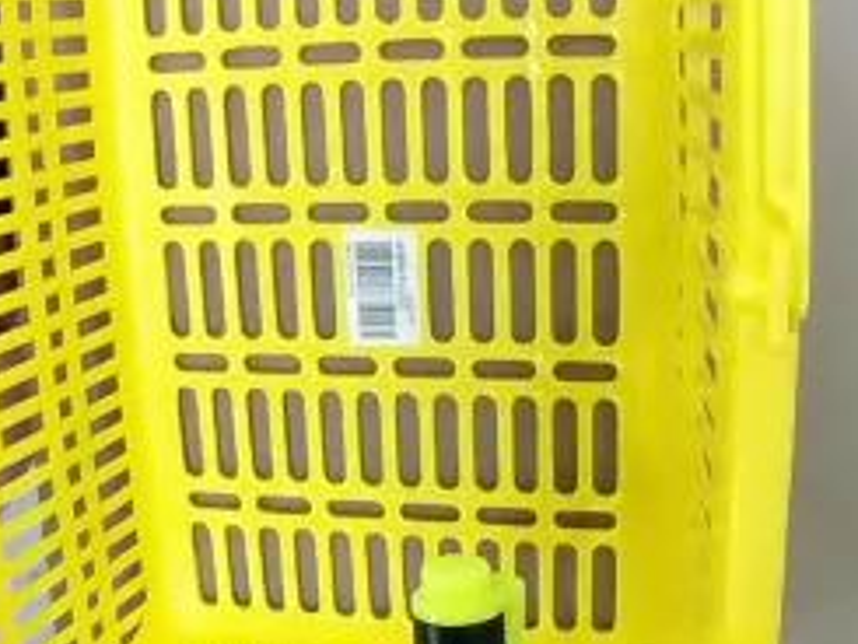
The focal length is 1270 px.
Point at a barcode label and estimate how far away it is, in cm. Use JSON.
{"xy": [379, 260], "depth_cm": 42.1}
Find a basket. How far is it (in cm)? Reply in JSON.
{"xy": [225, 43], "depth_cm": 40.9}
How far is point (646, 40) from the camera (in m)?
0.378
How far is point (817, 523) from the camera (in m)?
0.424
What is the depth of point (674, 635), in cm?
34.1
